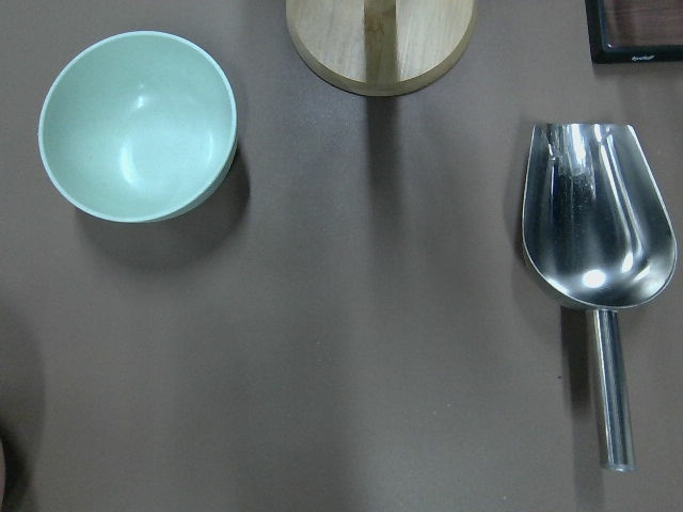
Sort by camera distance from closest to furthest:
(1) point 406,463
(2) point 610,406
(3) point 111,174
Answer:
1. (2) point 610,406
2. (1) point 406,463
3. (3) point 111,174

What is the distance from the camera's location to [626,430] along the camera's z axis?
28.7cm

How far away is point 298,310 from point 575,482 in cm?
22.3

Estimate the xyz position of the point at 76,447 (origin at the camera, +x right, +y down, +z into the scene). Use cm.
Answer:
(-19.0, 13.8, 35.1)

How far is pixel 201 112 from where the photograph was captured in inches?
14.69

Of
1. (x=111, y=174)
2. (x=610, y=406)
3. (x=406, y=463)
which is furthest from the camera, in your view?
(x=111, y=174)

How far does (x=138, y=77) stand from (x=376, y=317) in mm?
249

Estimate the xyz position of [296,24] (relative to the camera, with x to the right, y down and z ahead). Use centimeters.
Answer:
(-3.6, -18.1, 38.6)

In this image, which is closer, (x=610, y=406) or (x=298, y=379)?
(x=610, y=406)

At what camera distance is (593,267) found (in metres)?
0.33

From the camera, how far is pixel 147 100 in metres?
0.38

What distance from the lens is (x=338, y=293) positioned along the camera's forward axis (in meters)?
0.36

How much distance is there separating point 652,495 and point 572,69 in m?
0.31

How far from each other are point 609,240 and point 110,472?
0.38 m

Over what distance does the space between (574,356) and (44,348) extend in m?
0.38

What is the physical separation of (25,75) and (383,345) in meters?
0.36

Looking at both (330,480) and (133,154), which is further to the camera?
(133,154)

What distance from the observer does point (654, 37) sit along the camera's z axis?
0.37 metres

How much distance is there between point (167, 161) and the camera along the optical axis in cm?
37.6

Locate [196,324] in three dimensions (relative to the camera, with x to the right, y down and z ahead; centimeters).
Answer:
(-10.7, 5.2, 36.2)

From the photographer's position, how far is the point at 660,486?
331 mm

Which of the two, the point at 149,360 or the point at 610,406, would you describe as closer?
the point at 610,406

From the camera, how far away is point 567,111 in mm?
376
